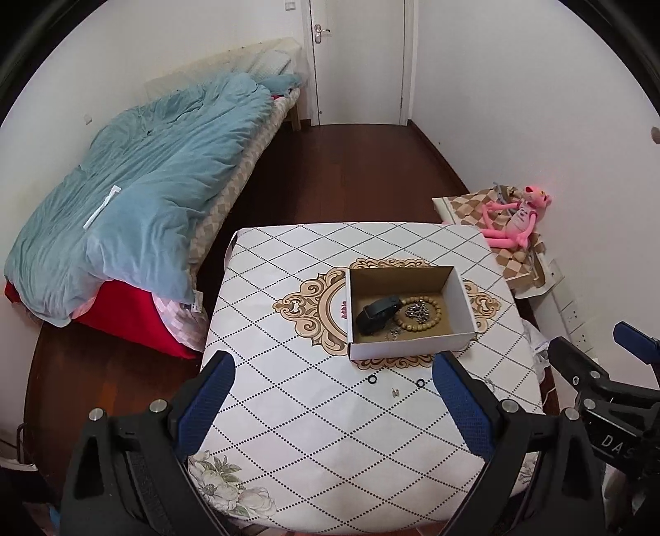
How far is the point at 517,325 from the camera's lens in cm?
38.0

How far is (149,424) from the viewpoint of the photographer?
5.5 centimetres

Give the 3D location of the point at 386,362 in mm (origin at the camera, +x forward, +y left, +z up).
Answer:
(366, -83, -125)

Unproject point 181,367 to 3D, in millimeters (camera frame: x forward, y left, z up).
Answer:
(814, 584, -340)

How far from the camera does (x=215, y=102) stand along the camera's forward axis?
1059mm

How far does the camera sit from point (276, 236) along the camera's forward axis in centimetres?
54.1

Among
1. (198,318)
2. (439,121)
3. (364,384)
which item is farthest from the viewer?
(439,121)

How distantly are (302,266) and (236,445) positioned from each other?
0.340 metres

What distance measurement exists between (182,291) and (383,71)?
7.863 feet

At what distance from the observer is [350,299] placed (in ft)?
1.153

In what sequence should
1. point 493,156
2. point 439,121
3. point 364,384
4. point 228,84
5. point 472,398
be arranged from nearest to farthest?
point 472,398 → point 364,384 → point 493,156 → point 228,84 → point 439,121

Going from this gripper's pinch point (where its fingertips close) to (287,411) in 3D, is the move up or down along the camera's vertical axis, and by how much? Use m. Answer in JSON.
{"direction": "down", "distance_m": 0.154}

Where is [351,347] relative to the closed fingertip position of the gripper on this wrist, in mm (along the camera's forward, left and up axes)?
(195, -25, -54)

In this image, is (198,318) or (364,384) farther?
(198,318)

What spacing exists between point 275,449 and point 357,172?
5.236 feet

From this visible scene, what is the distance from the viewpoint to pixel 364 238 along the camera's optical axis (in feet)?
1.721

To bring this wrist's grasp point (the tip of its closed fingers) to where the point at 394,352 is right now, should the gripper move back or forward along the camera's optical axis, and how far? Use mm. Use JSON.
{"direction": "forward", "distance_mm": 216}

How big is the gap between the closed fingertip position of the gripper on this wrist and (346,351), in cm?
26.1

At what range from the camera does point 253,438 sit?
0.299m

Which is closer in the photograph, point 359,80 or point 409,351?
point 409,351

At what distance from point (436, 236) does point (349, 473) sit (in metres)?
0.488

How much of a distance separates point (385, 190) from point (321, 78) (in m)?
1.394

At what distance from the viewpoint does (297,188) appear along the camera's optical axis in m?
1.460

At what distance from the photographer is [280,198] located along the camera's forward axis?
1403 mm

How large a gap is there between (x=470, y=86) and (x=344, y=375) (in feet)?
5.048

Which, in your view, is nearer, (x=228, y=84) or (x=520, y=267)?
(x=520, y=267)

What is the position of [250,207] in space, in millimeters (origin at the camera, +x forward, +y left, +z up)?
(1365, 473, 419)
